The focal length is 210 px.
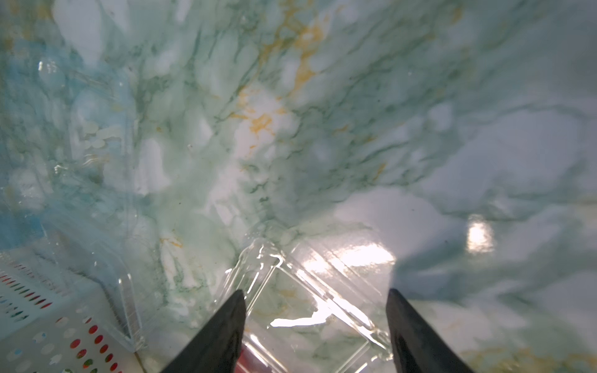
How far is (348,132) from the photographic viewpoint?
84mm

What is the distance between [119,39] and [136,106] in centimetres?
3.2

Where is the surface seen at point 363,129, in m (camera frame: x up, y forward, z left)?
(0.019, 0.081, -0.022)

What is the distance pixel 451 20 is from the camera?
0.207 feet

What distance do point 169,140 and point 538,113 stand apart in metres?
0.16

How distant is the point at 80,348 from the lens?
0.23 meters

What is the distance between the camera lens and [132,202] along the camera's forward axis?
0.15 metres

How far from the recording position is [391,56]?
0.07m

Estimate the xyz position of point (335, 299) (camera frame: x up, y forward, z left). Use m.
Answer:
(-0.058, 0.112, -0.015)

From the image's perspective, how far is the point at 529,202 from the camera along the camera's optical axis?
0.227 ft

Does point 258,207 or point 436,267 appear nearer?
point 436,267

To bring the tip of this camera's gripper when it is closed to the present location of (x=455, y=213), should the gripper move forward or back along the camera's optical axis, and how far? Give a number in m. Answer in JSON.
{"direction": "back", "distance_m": 0.017}

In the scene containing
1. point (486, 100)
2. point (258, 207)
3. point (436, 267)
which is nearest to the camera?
point (486, 100)

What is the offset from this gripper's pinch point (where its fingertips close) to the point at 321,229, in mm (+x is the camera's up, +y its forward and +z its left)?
(30, 7, -6)

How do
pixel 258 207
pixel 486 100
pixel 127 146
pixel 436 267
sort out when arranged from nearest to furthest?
pixel 486 100, pixel 436 267, pixel 258 207, pixel 127 146

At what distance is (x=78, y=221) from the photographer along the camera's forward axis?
197 mm

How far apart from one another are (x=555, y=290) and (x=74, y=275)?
40.1 centimetres

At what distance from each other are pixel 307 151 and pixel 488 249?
0.08 metres

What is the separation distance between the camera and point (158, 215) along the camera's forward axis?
0.485ft

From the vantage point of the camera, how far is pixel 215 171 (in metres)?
0.12

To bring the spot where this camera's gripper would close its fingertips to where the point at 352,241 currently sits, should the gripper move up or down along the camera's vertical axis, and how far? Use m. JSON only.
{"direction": "up", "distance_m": 0.025}

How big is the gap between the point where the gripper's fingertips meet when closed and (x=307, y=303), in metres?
0.03

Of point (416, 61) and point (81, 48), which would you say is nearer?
point (416, 61)

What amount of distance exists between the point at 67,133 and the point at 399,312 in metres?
0.24

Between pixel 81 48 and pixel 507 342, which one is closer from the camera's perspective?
pixel 507 342

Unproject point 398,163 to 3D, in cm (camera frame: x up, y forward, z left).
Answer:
(0.7, 8.0, -3.5)
